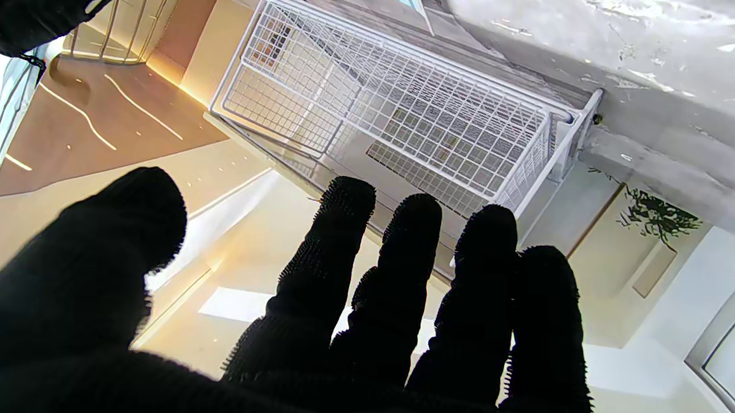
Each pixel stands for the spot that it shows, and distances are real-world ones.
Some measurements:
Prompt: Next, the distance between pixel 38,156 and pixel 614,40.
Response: 1350 mm

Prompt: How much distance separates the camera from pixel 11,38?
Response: 181 mm

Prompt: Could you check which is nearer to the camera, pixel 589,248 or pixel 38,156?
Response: pixel 589,248

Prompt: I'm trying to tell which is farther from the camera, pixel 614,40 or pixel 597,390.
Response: pixel 597,390

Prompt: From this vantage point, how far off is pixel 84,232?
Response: 65 mm

